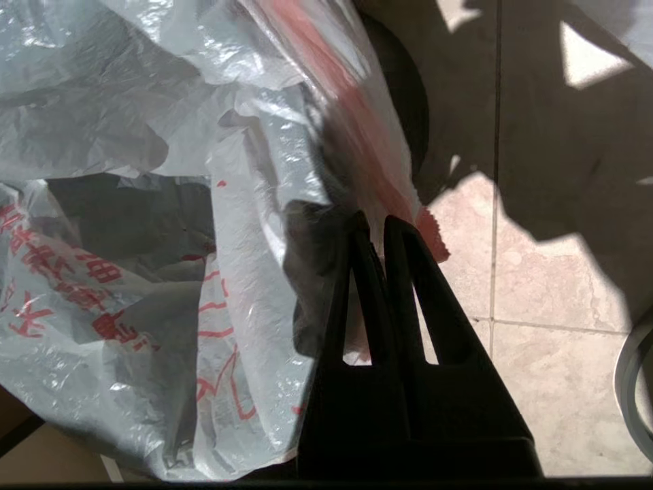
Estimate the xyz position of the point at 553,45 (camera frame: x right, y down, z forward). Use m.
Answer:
(0.170, -0.150, 0.318)

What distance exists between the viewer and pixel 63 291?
24.2cm

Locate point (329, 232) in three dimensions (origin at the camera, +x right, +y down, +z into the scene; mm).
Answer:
(1, -4, 124)

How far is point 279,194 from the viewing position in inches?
4.77

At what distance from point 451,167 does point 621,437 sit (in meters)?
0.32

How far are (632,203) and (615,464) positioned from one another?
280 mm

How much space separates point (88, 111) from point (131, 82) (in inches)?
1.05

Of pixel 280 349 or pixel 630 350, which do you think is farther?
pixel 630 350

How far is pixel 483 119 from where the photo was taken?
357 millimetres

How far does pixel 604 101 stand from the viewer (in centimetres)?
31.6

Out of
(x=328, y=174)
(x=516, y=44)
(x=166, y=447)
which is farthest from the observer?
(x=516, y=44)

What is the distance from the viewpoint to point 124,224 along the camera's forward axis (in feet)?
0.90

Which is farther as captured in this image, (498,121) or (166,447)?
(498,121)

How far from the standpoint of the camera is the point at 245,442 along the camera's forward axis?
0.17m

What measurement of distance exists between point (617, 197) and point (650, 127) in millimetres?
56

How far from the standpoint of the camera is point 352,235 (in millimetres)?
120

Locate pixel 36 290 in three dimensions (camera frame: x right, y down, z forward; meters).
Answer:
(-0.153, 0.024, 0.237)

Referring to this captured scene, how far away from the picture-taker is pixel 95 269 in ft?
0.86

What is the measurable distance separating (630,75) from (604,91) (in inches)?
0.72

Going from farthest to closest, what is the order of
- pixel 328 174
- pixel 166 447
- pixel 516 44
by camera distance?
pixel 516 44
pixel 166 447
pixel 328 174

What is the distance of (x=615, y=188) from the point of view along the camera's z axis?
13.15 inches

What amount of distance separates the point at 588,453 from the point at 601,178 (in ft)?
0.96

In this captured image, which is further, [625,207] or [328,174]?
[625,207]
